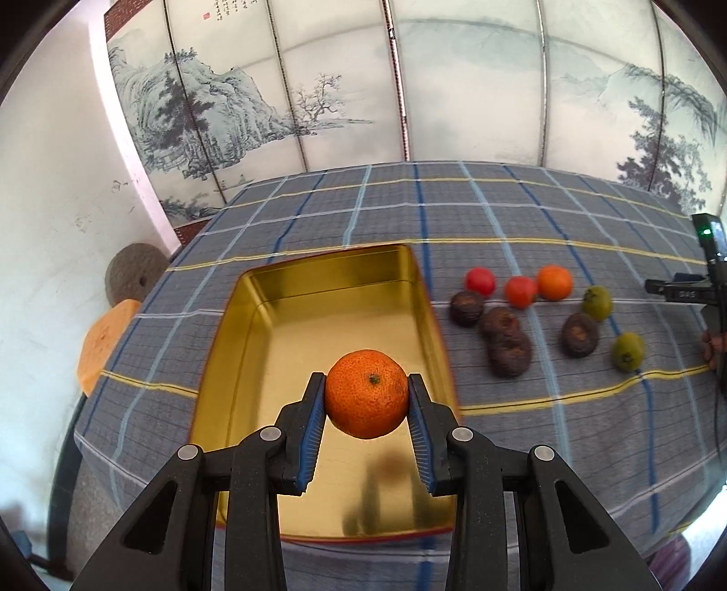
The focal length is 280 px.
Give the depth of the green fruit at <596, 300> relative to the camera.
20.2 centimetres
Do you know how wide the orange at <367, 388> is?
3.1 centimetres
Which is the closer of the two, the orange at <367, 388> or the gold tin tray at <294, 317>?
The orange
